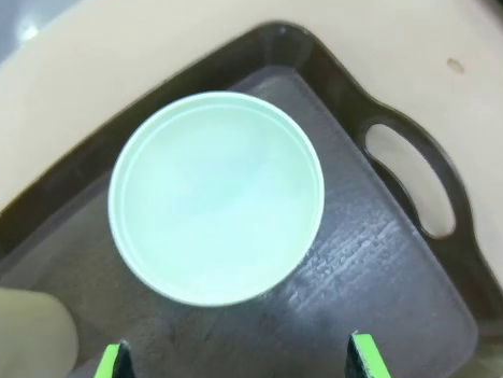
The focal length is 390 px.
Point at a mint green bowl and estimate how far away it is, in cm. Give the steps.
Location: (216, 213)
Edge pixels: (108, 199), (324, 199)
Apparent size = 324 − 108 = 216 px
Real size ≈ 11.3 cm
Distance from the camera = focal length × real size / apparent size = 390 × 11.3 / 216 = 20.4 cm
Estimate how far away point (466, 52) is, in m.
0.259
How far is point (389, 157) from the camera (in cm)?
25.0
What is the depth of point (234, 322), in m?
0.241
